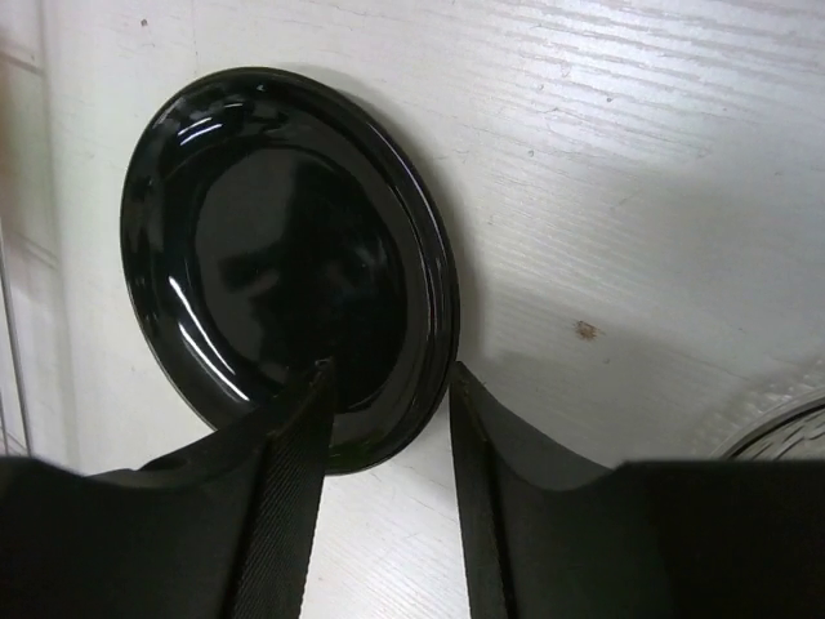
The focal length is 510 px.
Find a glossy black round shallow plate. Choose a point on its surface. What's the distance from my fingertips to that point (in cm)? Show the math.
Where the fingertips would meet: at (391, 373), depth ≈ 14.9 cm
Glossy black round shallow plate: at (285, 245), depth ≈ 18.6 cm
Forward = object depth − fingertip depth = 18.6 − 14.9 = 3.7 cm
Right of the fingertips ≈ -4.1 cm
Down from the fingertips ≈ -4.3 cm
Total distance = √(forward² + right² + down²) = √(3.7² + (-4.1)² + (-4.3)²) = 7.0 cm
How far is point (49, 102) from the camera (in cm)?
24.9
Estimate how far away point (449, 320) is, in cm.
15.7
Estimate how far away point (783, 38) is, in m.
0.110
